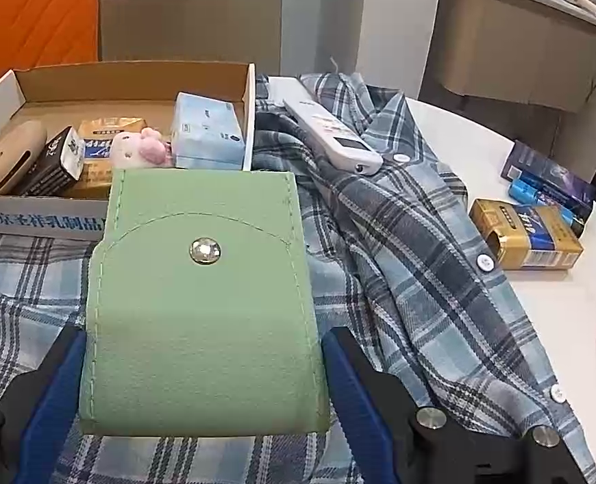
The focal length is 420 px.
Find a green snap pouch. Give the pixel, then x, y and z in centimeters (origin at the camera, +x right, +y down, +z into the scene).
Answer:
[203, 302], at (-2.7, 1.8, 12.1)

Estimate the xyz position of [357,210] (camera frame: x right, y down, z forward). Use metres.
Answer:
(0.037, -0.019, 0.258)

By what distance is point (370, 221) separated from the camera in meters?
0.252

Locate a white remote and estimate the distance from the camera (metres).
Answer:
(332, 135), 0.305 metres

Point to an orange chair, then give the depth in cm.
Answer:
(25, 8), 47.4 cm

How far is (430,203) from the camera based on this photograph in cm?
27.9

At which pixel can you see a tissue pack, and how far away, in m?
(207, 131), 0.241 m

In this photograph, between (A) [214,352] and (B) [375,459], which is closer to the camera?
(B) [375,459]

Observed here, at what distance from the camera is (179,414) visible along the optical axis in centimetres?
10.2

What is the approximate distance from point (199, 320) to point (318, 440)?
9.6 cm

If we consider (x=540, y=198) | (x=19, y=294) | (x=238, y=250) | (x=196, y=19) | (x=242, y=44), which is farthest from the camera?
(x=242, y=44)

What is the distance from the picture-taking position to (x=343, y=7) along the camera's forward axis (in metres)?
1.204

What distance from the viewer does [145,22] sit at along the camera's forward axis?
903mm

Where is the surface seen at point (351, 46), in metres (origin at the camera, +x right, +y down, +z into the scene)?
(0.188, -0.592, 1.199)

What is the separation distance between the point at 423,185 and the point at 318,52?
56.41 inches

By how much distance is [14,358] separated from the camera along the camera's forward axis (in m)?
0.176

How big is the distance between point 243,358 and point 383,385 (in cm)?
4.2

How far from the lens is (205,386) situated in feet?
0.353

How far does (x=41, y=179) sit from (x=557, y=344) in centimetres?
35.0

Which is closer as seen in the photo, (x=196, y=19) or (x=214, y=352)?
(x=214, y=352)

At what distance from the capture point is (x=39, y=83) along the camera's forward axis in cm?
33.2

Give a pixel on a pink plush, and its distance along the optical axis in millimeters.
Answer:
(142, 148), 235 millimeters
